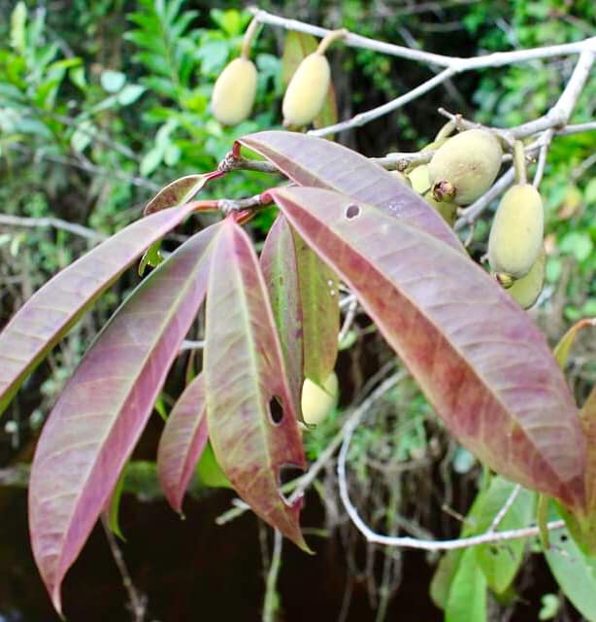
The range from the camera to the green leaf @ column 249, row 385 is 302 mm.
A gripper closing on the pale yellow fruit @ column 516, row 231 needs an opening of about 18 mm.
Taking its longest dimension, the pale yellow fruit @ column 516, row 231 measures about 32 mm.
